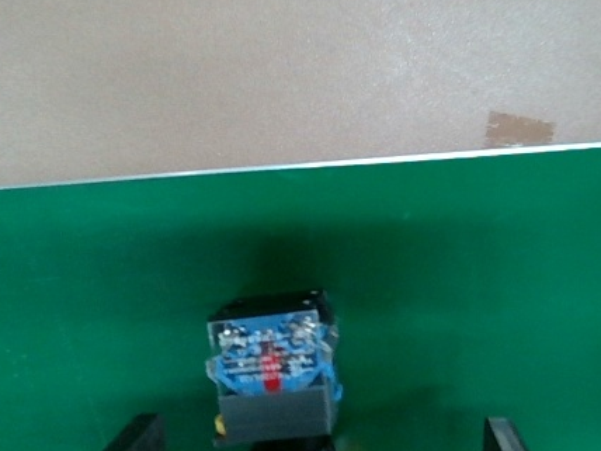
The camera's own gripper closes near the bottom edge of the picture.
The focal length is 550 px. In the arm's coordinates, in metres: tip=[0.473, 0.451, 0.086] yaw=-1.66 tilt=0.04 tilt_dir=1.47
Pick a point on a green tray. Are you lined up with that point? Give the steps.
Green tray: at (555, 288)
Where the gripper would land: (328, 432)
Offset right in the picture ≈ 0.073 m
Offset up in the picture ≈ 0.040 m
Picture right, in the arm's axes = (cos(yaw), sin(yaw)) = (cos(-1.66), sin(-1.66)) = (-0.089, -0.996)
Picture up, in the arm's axes = (-sin(yaw), cos(yaw)) = (0.996, -0.089)
Move = offset right × picture right + offset up × picture up = 0.073 × (-0.089, -0.996) + 0.040 × (0.996, -0.089) = (0.033, -0.076) m
New position = tip + move = (0.473, 0.451) + (0.033, -0.076) = (0.506, 0.375) m
Distance to move = √(0.033² + (-0.076)²) = 0.083 m
Lined up (within 0.02 m)? 0.083 ≥ 0.02, so no
